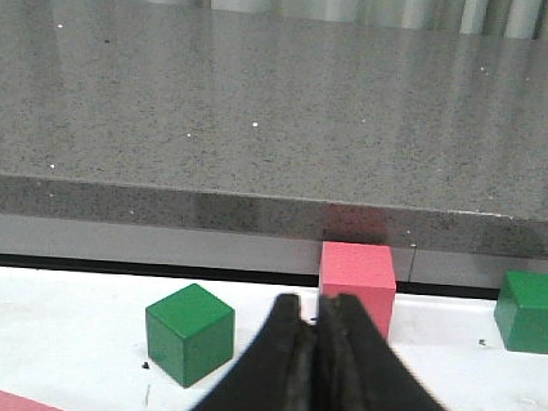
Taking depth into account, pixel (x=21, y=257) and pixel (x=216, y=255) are 18 centimetres apart.
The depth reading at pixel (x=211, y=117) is 68 centimetres.
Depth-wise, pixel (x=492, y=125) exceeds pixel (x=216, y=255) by 12 centimetres.
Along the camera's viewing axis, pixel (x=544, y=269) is 56 centimetres out.
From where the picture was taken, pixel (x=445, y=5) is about 107 centimetres away.
